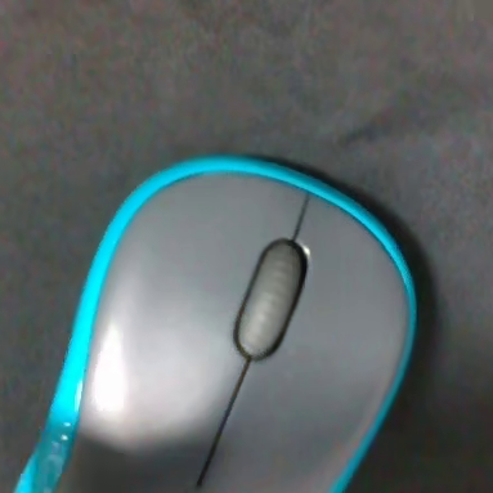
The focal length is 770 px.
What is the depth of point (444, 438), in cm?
17.4
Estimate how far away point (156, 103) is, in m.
0.153
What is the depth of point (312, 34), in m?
0.149
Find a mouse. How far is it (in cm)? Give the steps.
Position in the image: (240, 350)
Edges: (67, 351), (364, 451)
Size in the image = sqrt((364 - 67)**2 + (451 - 351)**2) = 313 px
Physical size ~ 5.8 cm
Depth = focal length * physical size / size in the image = 770 * 5.8 / 313 = 14.3 cm
